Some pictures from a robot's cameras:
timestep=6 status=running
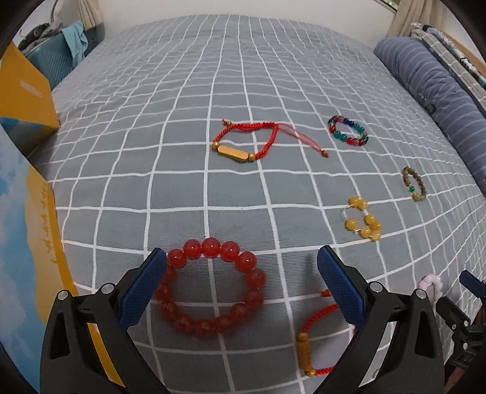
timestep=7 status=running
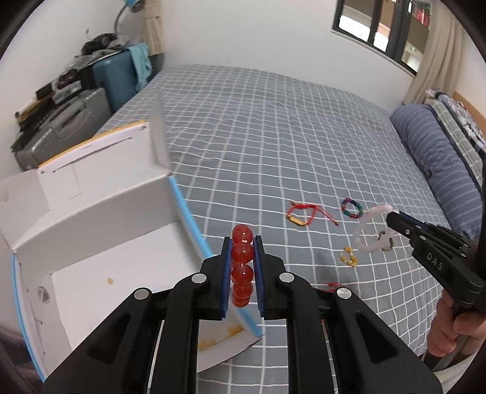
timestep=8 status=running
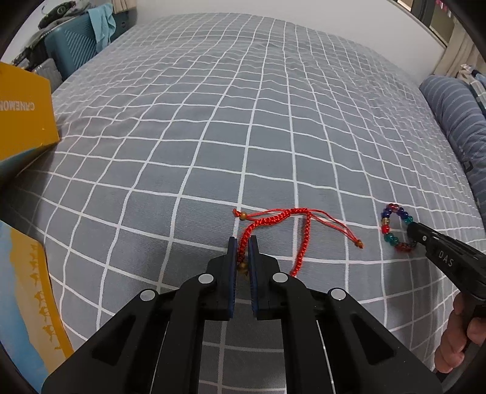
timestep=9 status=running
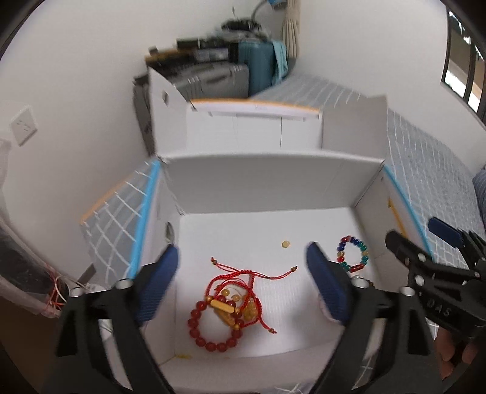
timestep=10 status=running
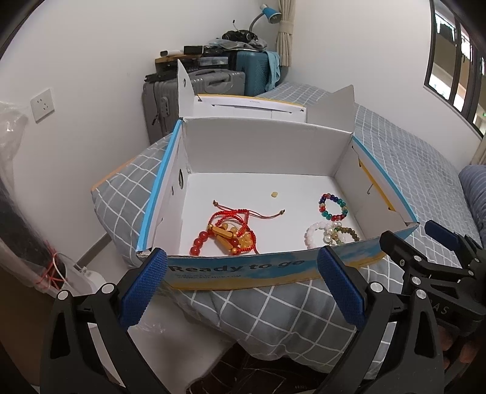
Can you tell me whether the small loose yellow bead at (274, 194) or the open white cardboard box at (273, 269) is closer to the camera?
open white cardboard box
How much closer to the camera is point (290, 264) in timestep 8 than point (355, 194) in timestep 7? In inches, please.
12.2
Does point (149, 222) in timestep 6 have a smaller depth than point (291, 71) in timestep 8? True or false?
True
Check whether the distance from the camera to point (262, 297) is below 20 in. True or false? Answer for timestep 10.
True
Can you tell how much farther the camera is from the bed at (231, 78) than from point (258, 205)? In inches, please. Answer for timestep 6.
4.9
